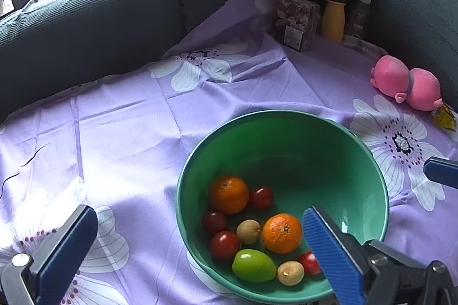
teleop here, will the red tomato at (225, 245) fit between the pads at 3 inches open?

Yes

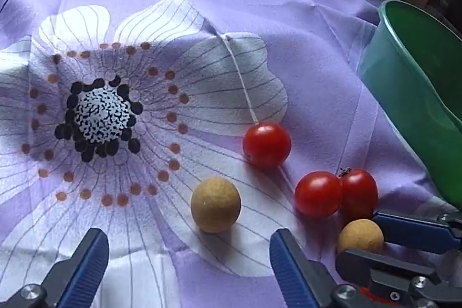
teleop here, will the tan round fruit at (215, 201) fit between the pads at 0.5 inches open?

No

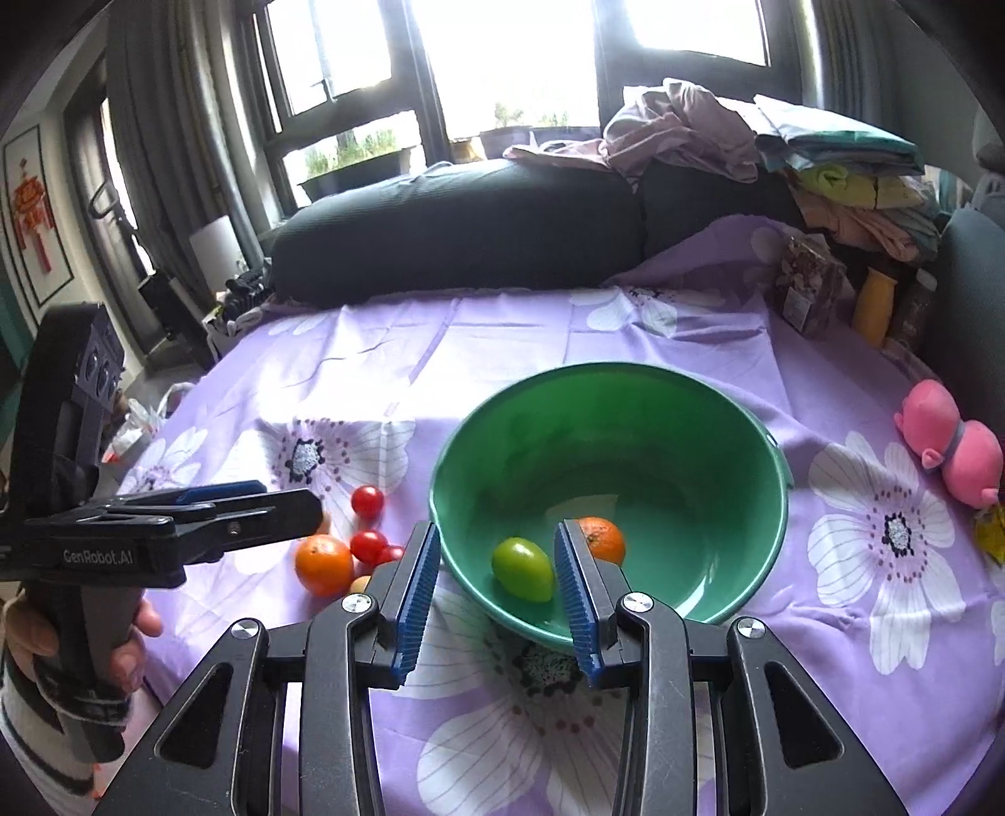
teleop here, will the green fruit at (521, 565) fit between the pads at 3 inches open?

Yes

